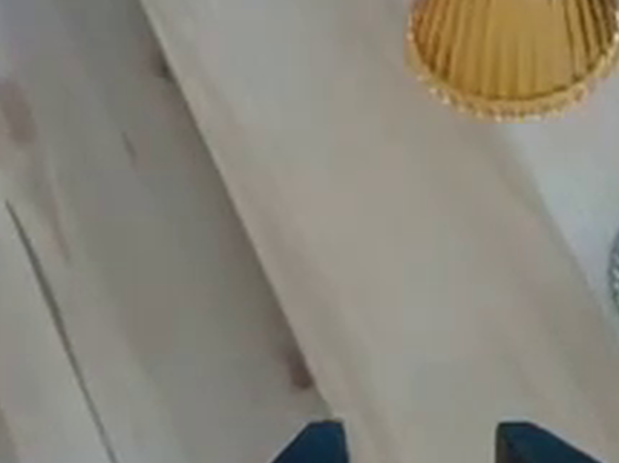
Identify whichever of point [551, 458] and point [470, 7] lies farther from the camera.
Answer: point [470, 7]
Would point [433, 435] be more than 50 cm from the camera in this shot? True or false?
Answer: false
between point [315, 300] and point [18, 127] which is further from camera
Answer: point [18, 127]
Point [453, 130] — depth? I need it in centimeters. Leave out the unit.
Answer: 37.9
